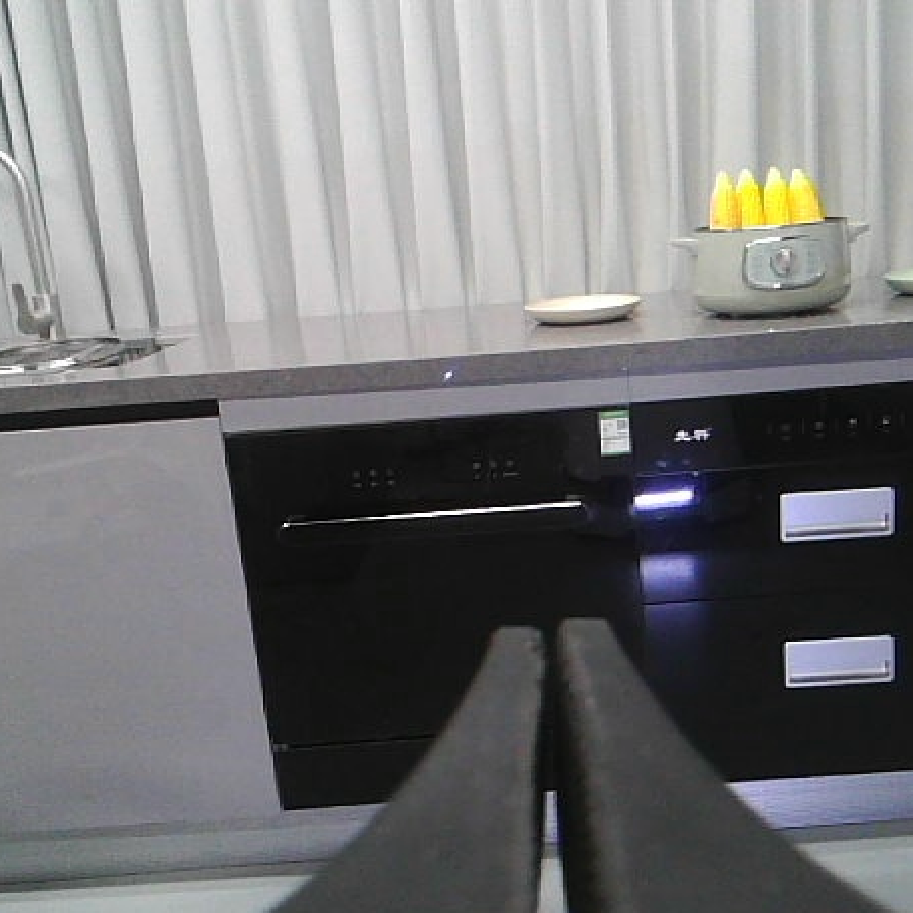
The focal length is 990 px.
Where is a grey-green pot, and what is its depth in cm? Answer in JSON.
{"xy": [773, 270], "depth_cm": 144.9}
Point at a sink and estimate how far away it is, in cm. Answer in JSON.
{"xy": [47, 356], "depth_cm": 167.3}
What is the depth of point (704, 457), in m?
1.437
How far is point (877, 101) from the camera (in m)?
1.876
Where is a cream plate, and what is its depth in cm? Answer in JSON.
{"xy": [582, 308], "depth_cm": 159.9}
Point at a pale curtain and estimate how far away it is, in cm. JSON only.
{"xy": [429, 143], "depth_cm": 193.2}
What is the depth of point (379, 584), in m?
1.472
